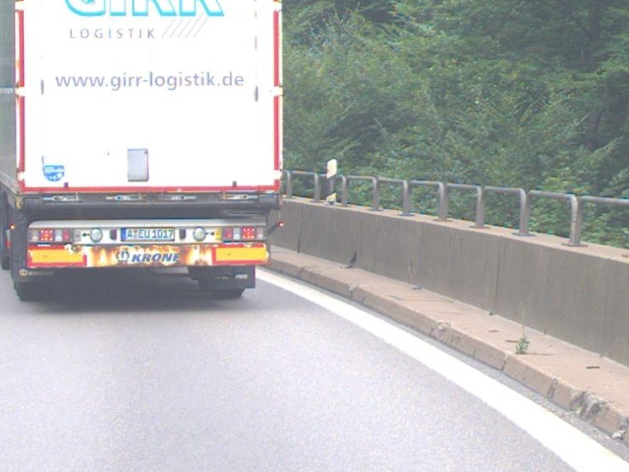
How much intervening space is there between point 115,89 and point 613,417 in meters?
11.4

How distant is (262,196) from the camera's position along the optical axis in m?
27.2

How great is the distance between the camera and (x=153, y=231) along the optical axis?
2714cm

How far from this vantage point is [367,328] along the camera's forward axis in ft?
81.5

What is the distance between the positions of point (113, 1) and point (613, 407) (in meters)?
11.4

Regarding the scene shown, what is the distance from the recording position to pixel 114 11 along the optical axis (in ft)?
88.2

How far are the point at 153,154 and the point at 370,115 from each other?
4182 cm

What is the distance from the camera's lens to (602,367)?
62.1 feet

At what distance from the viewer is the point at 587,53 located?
58293mm

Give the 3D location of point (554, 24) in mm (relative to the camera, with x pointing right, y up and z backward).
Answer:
(5186, 4539, -62516)

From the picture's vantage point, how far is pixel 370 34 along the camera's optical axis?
239 feet

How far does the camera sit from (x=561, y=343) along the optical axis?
69.9 feet

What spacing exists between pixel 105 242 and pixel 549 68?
31147 mm

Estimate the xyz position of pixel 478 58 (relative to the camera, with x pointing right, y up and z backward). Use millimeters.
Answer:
(3170, 3400, -56017)

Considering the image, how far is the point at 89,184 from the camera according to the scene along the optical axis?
1060 inches

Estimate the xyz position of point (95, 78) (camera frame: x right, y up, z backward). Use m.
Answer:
(-2.03, 1.45, -26.88)
